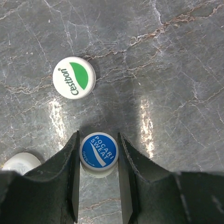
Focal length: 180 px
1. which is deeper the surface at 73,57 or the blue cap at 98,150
The surface at 73,57 sits farther back.
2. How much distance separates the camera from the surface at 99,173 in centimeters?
12.2 cm or so.
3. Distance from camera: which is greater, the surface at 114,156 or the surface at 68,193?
The surface at 114,156 is further away.
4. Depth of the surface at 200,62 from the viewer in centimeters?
I'd say 14.2 cm.
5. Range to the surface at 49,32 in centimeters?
14.1 cm, roughly.
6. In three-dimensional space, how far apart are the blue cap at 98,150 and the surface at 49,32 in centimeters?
I get 9.9 cm.
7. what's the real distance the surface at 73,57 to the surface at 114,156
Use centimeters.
Around 8.3 cm.
